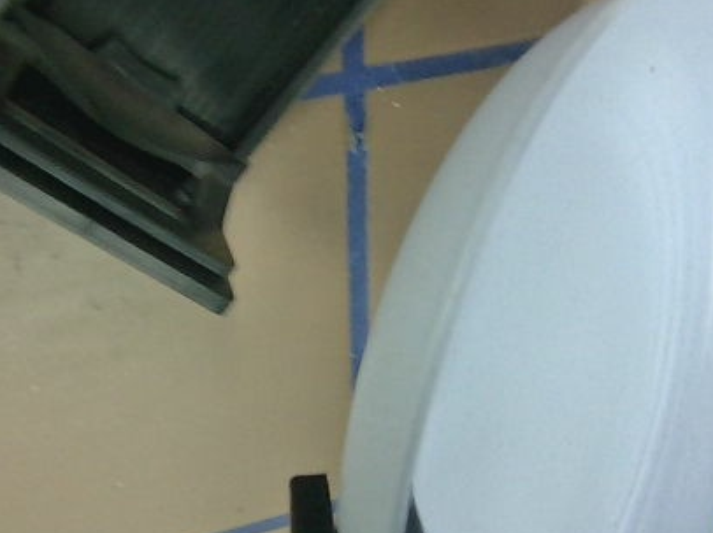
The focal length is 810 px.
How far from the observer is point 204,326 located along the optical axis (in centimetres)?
38.4

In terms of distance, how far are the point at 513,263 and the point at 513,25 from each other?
219mm

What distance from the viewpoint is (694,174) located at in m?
0.23

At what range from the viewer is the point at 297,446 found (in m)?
0.44

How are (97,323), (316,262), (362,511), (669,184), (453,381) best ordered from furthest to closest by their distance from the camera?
(316,262), (97,323), (669,184), (453,381), (362,511)

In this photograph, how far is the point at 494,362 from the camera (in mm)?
192

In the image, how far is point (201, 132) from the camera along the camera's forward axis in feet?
1.07

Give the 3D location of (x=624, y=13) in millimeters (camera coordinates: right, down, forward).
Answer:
(52, -50, 164)

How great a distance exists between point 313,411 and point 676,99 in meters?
0.27

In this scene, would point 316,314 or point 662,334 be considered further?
point 316,314

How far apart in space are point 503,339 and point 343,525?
0.07 metres

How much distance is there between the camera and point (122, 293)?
1.181 ft

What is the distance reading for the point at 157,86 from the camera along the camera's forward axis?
31.2cm

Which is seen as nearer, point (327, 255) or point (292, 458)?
point (327, 255)

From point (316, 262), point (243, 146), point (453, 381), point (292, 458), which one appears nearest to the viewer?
point (453, 381)

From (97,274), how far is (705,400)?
0.24 metres

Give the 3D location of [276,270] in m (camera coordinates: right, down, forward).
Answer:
(-0.038, 0.002, 0.386)

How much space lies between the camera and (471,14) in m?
0.36

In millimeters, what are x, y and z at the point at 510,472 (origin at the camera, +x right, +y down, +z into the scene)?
(38, 51, 209)

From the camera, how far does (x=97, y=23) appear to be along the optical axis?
0.29 m

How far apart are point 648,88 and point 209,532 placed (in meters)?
0.34

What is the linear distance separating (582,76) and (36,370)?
28.2 cm

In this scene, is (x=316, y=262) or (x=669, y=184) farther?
(x=316, y=262)
